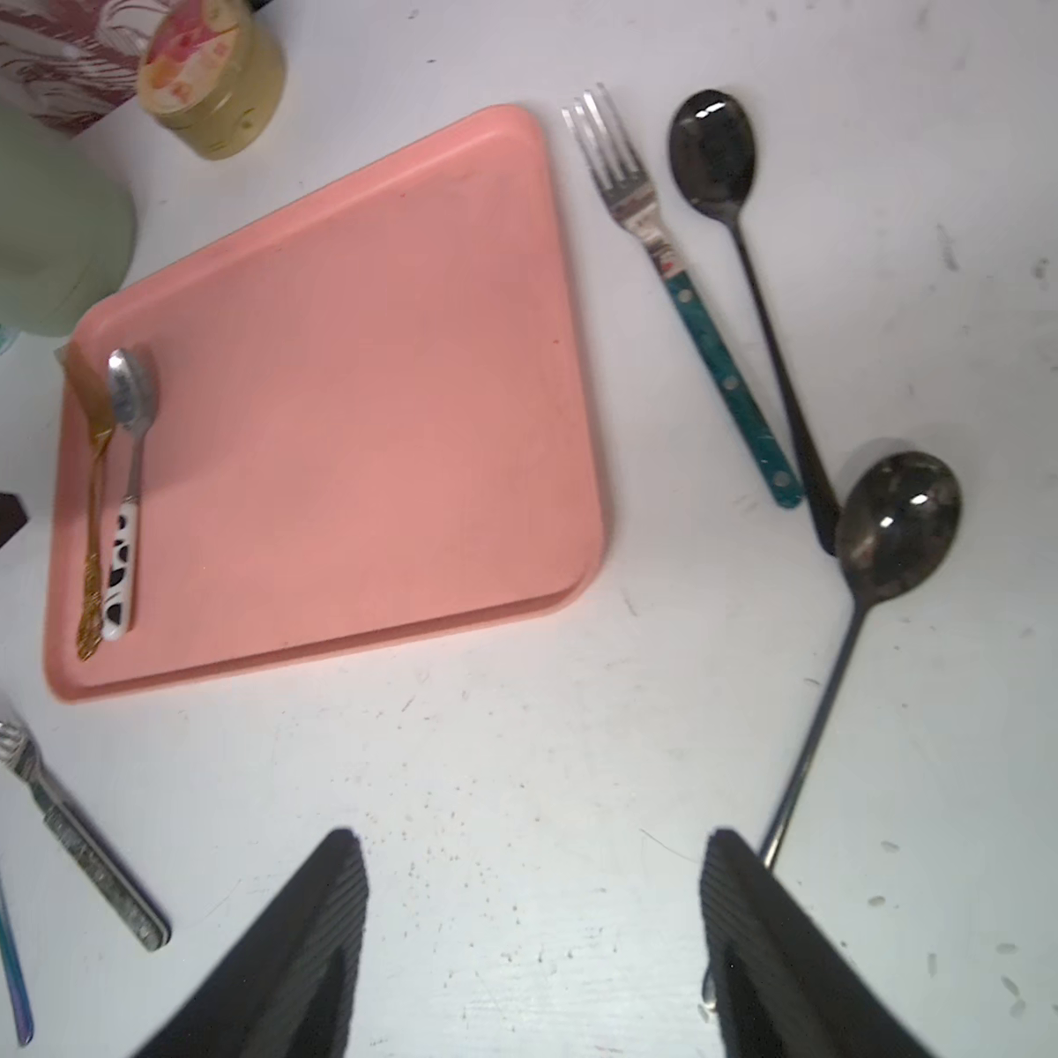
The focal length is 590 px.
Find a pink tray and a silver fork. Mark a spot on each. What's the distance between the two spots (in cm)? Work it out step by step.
Pink tray: at (372, 501), depth ≈ 32.7 cm
Silver fork: at (595, 126), depth ≈ 32.0 cm
Difference in the image plane ≈ 22.4 cm
Depth difference = 32.7 - 32.0 = 0.7 cm
Straight-line distance = sqrt(difference in the image plane^2 + depth difference^2) = sqrt(22.4^2 + 0.7^2) = 22.4 cm
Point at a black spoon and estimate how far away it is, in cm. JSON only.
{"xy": [713, 148], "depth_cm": 27.7}
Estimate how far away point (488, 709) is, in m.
0.284
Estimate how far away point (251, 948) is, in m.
0.069
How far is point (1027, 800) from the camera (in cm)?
20.7
